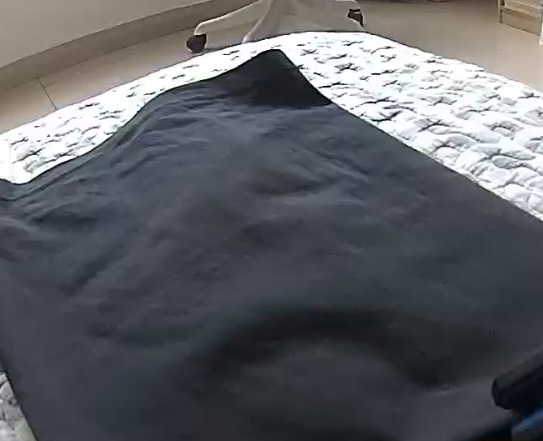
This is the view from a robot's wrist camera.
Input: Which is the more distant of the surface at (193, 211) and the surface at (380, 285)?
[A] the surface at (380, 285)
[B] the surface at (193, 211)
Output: [B] the surface at (193, 211)
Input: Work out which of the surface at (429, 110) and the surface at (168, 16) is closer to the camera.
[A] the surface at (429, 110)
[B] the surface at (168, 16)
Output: [A] the surface at (429, 110)
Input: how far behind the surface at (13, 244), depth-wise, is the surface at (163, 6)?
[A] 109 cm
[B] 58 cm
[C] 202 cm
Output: [C] 202 cm
